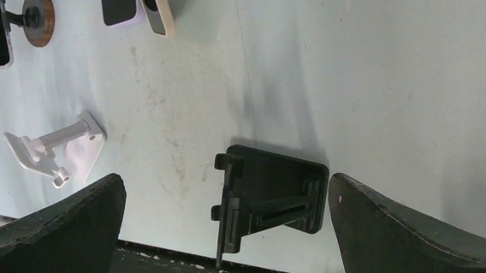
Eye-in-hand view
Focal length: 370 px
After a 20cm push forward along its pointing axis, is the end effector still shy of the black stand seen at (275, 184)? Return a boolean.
false
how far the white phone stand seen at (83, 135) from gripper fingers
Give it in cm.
43.1cm
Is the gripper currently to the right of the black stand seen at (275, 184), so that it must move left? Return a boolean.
false
